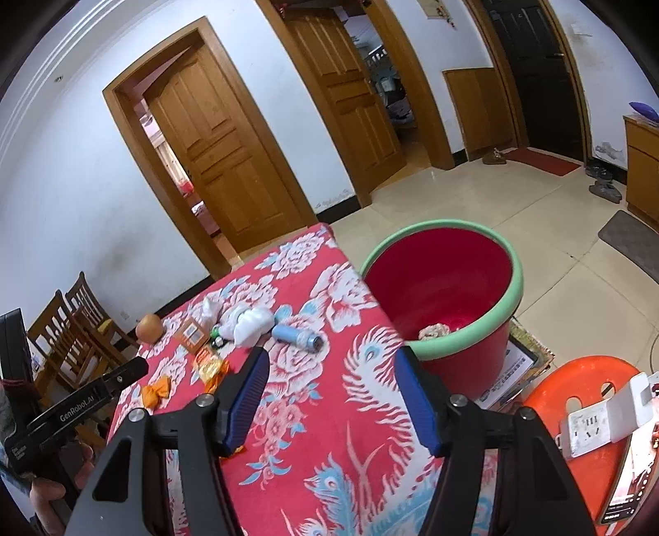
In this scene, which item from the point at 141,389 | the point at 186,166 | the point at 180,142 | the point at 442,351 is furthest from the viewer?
the point at 186,166

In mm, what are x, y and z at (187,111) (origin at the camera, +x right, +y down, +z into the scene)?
(-1204, -1471, 1493)

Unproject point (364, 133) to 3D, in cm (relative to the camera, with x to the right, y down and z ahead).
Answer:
(31.3, -138.9, 198.6)

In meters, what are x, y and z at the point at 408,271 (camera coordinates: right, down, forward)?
(0.138, -0.028, 0.434)

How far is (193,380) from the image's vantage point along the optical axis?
1.040 ft

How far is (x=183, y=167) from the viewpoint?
1.83 metres

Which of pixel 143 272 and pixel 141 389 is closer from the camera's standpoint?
pixel 141 389

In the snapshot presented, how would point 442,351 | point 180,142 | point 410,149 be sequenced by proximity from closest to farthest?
1. point 442,351
2. point 180,142
3. point 410,149

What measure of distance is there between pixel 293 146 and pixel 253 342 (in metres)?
1.68

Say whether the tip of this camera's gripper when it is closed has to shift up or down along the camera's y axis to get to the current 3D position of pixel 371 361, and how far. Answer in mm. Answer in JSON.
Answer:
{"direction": "down", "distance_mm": 34}

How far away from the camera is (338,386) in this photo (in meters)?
0.22

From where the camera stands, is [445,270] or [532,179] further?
[532,179]

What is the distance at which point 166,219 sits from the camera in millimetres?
1618

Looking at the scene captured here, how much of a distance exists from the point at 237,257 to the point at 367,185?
4.557 ft

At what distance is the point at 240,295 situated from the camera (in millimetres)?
450

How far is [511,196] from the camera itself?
49.31 inches

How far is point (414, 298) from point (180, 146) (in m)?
2.31

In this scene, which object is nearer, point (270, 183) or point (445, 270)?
point (445, 270)

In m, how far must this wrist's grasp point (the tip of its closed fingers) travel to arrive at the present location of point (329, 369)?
0.12

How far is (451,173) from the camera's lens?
5.983ft

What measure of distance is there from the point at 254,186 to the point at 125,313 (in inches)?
71.11

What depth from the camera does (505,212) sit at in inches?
45.80

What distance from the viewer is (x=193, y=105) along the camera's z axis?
4.789 feet

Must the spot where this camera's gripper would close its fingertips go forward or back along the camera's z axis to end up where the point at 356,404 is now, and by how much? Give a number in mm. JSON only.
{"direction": "forward", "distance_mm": 72}

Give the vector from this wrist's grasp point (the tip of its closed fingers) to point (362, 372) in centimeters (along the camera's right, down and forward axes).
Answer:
(2.9, 4.3, 9.5)

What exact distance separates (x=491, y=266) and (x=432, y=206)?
1381mm

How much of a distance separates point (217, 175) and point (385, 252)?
2033 mm
